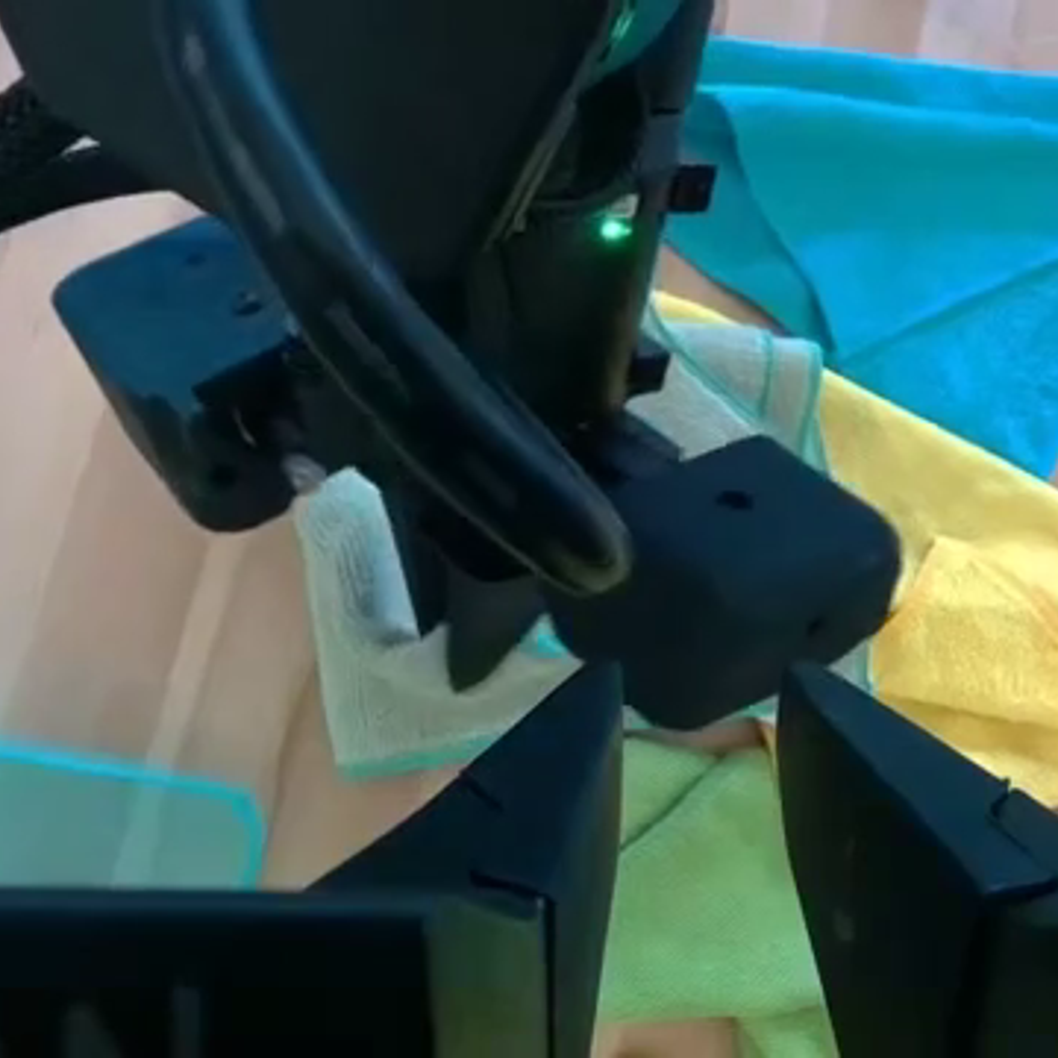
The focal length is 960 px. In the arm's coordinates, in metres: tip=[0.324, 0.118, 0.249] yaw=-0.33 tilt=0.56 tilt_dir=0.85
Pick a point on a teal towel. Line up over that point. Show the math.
Teal towel: pixel (956, 207)
Spot straight below the gripper: (486, 702)
Gap right in the image ≈ 0.202 m
Gap up in the image ≈ 0.218 m
Image right, in the arm's axes = (cos(yaw), sin(yaw)) = (cos(-0.33), sin(-0.33)) = (0.946, -0.324)
Image up, in the arm's axes = (-sin(yaw), cos(yaw)) = (0.324, 0.946)
Move = gap right * image right + gap up * image up = 0.202 * (0.946, -0.324) + 0.218 * (0.324, 0.946) = (0.262, 0.141) m
New position = tip + move = (0.324, 0.118) + (0.262, 0.141) = (0.586, 0.259) m
Length of the move = sqrt(0.262^2 + 0.141^2) = 0.298 m
Lined up already (within 0.02 m)? 0.298 >= 0.02, so no
